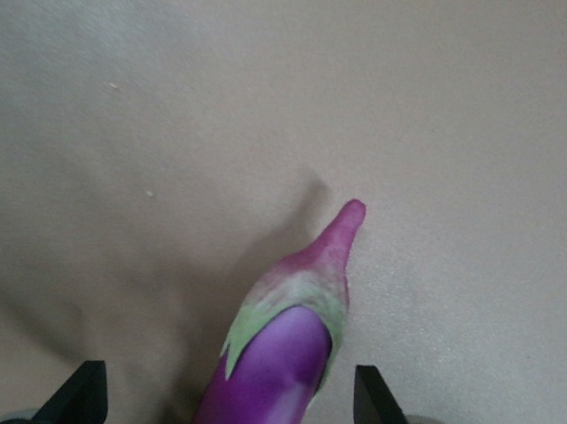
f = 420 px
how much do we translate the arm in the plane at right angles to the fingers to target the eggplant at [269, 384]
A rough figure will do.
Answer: 1 centimeter right, 2 centimeters up.
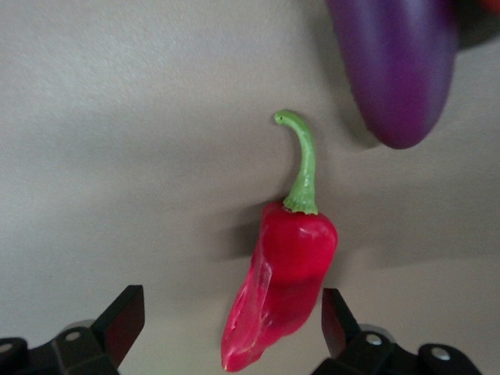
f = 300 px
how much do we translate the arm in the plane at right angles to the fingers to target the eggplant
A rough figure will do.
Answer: 6 centimeters right, 11 centimeters up.
